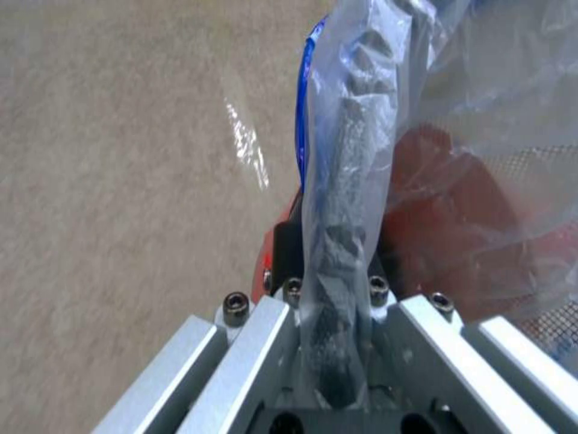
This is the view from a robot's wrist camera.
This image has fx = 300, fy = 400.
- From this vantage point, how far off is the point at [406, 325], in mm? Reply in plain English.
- About 83 mm.
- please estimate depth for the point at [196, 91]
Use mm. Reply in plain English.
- 558 mm from the camera.
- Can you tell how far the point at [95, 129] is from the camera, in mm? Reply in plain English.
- I'd estimate 496 mm.
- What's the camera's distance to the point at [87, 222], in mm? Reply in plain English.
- Roughly 439 mm.
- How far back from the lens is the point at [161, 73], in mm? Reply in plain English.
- That's 560 mm.
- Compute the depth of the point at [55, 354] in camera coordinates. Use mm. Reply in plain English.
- Somewhere near 373 mm.
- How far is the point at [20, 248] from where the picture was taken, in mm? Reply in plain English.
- Roughly 411 mm from the viewpoint.
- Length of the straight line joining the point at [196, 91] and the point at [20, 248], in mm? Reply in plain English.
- Straight line: 329 mm.
